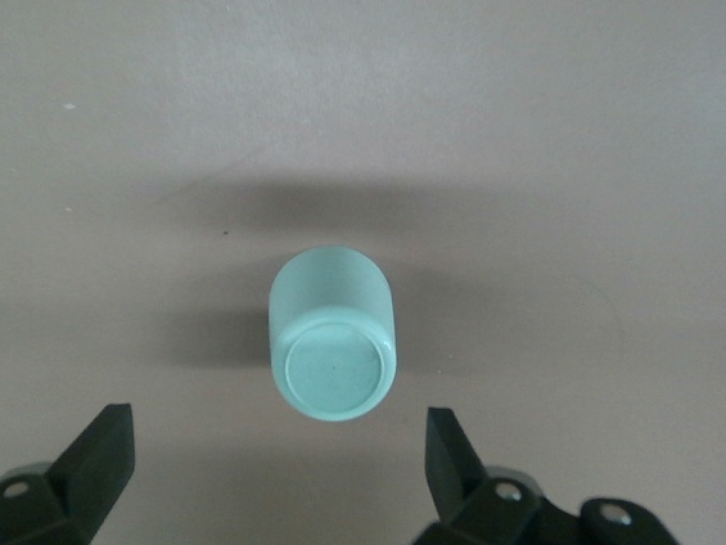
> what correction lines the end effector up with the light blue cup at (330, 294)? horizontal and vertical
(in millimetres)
right by 18 and up by 24
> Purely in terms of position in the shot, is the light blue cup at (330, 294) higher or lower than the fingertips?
higher
